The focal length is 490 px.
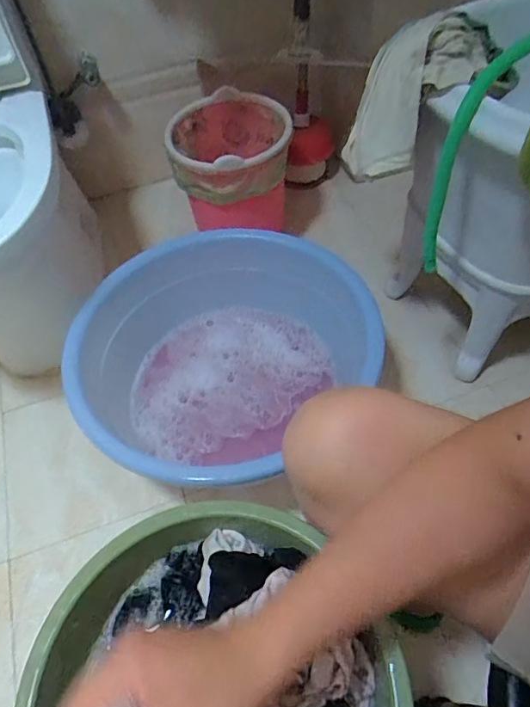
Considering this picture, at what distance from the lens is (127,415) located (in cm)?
91.3

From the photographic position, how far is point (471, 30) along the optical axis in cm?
62.0

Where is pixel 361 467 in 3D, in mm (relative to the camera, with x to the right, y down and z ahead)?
(77, 91, 391)

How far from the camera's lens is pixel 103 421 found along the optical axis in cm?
89.4

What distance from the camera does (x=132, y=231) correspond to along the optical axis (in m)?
1.328

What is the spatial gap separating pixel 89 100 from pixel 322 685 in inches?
49.05

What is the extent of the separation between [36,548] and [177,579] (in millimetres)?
429

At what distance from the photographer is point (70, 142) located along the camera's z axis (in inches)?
44.92

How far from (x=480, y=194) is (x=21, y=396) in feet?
2.933

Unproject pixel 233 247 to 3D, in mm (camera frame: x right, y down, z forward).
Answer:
(-60, -202, 947)

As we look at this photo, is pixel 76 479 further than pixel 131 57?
No

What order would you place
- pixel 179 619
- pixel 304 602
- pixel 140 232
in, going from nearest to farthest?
pixel 304 602
pixel 179 619
pixel 140 232

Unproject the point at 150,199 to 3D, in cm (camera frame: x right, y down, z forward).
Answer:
(-31.8, -42.7, 138.7)

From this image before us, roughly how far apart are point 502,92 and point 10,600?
3.349ft

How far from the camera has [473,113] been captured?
2.113ft

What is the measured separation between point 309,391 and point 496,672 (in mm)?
515

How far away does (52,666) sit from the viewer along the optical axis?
50.8 centimetres

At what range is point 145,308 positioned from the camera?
99.3 centimetres

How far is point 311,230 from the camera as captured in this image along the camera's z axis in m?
1.470

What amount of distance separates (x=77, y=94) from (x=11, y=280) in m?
0.467

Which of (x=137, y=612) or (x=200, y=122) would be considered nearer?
(x=137, y=612)

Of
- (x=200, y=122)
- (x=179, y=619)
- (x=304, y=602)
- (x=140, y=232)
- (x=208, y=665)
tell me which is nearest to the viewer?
(x=208, y=665)

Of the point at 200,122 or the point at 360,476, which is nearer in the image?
the point at 360,476
